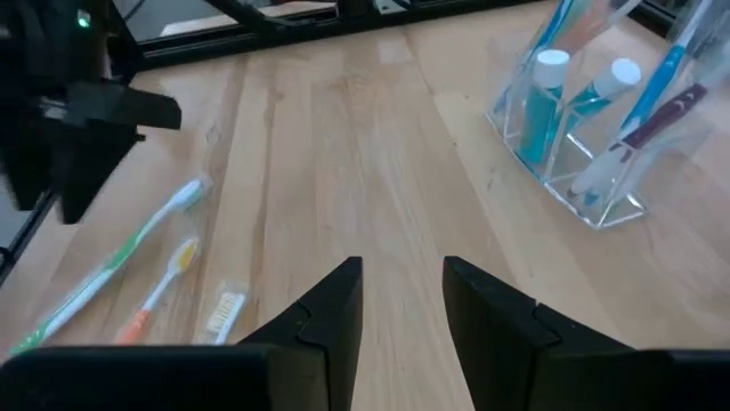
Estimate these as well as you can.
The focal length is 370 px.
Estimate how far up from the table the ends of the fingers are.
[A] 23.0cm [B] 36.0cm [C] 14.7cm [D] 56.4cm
C
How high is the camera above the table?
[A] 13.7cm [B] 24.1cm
B
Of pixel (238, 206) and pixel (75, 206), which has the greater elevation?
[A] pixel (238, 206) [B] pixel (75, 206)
B
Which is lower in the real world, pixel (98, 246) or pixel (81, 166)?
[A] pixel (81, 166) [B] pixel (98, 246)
B
